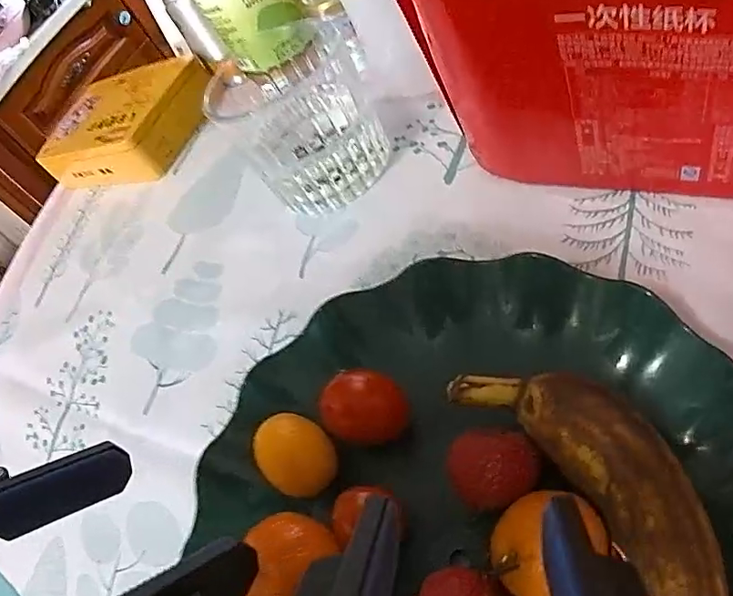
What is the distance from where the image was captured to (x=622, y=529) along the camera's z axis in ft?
0.494

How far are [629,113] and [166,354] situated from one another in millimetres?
279

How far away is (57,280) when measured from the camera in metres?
0.428

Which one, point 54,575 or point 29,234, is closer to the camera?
point 54,575

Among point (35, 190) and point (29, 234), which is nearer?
point (29, 234)

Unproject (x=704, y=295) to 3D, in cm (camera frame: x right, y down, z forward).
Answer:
(14.7, -0.4, 21.2)

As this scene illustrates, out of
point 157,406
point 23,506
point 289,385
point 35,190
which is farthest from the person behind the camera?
point 35,190

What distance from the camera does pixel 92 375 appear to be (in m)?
0.345

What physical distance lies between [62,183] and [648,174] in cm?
53.1

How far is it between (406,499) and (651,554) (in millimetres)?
102

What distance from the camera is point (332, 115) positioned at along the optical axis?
0.282 m

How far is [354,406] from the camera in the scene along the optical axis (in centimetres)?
21.7

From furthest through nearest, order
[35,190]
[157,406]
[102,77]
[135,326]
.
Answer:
[102,77] → [35,190] → [135,326] → [157,406]

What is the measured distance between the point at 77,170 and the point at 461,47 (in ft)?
1.333

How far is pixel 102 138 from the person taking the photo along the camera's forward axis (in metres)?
0.418

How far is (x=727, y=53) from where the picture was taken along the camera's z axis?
15.2 cm

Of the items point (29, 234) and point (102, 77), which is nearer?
point (29, 234)

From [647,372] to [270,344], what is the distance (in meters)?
0.187

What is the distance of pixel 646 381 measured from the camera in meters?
0.189

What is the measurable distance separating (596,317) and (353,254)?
13.9 centimetres

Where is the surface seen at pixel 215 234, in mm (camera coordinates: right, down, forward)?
(-101, -43, 359)

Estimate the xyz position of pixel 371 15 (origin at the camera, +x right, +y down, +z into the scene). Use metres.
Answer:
(-0.003, -0.170, 0.305)

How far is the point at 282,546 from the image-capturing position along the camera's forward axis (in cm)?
18.9
